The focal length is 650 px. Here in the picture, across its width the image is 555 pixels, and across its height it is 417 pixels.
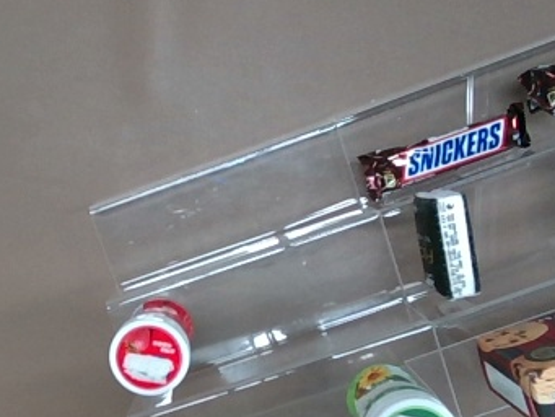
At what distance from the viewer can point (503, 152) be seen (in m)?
0.51

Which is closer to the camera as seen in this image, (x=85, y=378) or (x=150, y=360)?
(x=150, y=360)

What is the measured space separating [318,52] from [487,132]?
16.0 cm

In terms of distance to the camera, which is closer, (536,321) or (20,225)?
(536,321)

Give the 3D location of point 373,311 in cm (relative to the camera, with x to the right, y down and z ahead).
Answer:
(8.5, 9.2, 57.8)

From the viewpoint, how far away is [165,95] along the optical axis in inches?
22.34

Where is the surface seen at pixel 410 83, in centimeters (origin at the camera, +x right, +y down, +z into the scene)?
(11.1, -10.4, 57.5)

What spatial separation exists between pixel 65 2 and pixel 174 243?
227 mm

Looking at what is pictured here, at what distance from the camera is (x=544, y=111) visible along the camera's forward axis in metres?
0.57

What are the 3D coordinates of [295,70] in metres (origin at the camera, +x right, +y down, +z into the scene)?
(0.014, -0.117, 0.572)

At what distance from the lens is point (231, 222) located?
0.57 meters

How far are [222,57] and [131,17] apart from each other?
8.6cm

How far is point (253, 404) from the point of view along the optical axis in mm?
571

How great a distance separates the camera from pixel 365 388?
403mm

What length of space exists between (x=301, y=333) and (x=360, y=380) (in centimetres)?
16.3

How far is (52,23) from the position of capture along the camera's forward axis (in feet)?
1.84

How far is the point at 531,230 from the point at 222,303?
0.28 metres

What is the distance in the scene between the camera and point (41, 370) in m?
0.57

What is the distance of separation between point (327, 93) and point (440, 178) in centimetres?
12.1

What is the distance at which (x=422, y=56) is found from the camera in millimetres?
577

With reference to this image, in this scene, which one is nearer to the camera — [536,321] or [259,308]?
[536,321]
